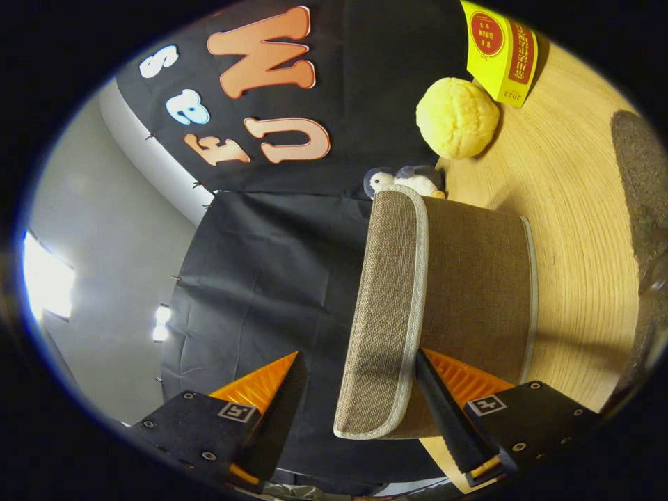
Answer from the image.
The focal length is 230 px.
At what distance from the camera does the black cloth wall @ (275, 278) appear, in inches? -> Approximately 40.4 inches.
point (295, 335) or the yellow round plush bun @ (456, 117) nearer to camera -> It's the yellow round plush bun @ (456, 117).
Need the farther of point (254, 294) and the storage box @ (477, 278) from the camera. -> Looks like point (254, 294).
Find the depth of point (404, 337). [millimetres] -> About 124 millimetres from the camera.
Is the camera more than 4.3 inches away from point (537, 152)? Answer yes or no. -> Yes.
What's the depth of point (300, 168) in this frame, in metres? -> Maybe 0.953 metres.
